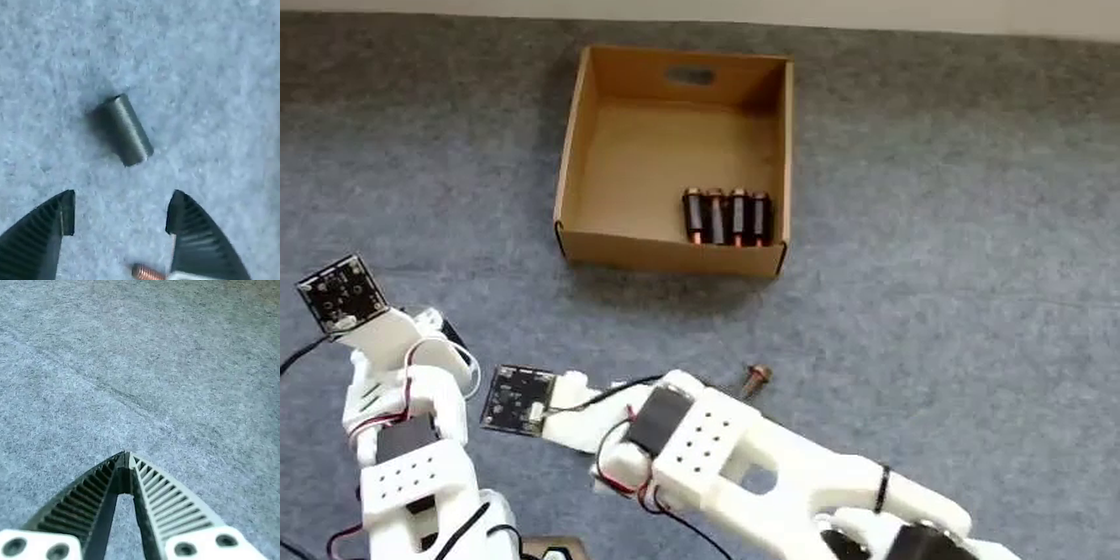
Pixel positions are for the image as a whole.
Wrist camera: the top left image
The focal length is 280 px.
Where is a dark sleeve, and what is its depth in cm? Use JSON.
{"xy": [126, 130], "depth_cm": 14.6}
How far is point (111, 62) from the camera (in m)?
0.154
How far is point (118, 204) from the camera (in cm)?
16.7
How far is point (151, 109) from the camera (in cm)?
16.1
